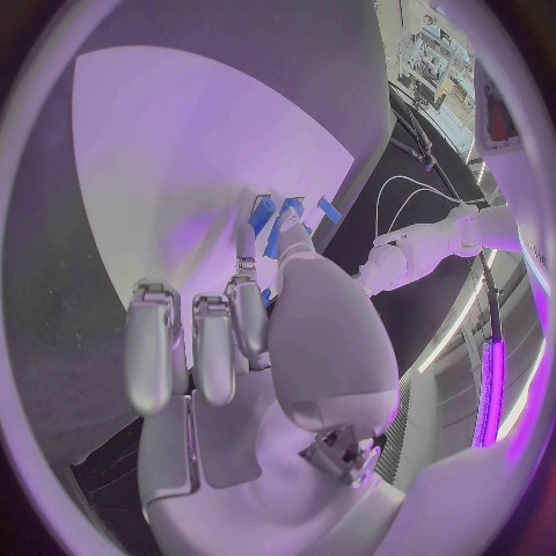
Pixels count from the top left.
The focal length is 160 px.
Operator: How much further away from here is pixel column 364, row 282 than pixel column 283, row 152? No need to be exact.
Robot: Approx. 9 in
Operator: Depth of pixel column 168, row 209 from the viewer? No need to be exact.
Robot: Approx. 3 in
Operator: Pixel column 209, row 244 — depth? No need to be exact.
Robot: Approx. 5 in
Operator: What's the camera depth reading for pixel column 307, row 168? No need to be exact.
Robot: Approx. 7 in
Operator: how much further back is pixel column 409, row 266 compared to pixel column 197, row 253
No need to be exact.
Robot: Approx. 7 in
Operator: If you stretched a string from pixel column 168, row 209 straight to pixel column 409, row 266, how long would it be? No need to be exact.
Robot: Approx. 18 in
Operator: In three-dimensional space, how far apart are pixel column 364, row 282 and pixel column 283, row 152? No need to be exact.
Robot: Approx. 13 in
